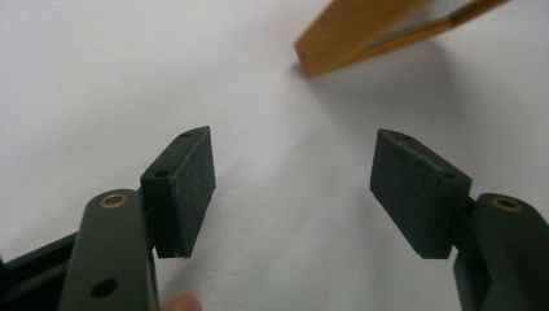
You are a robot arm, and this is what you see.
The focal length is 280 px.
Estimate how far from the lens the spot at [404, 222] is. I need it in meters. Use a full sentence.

The camera sees the spot at [404, 222] at a depth of 0.08 m.

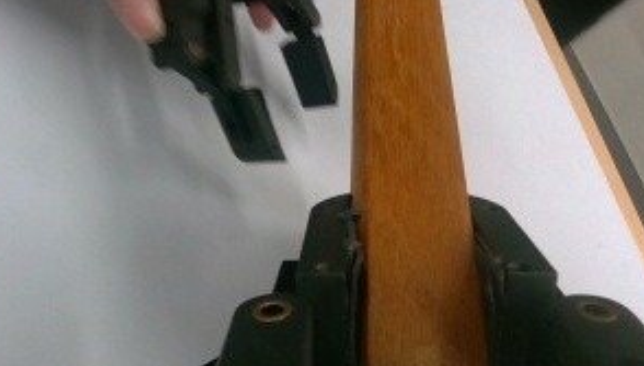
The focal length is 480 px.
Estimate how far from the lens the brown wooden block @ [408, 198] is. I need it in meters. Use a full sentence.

The camera sees the brown wooden block @ [408, 198] at a depth of 0.09 m.

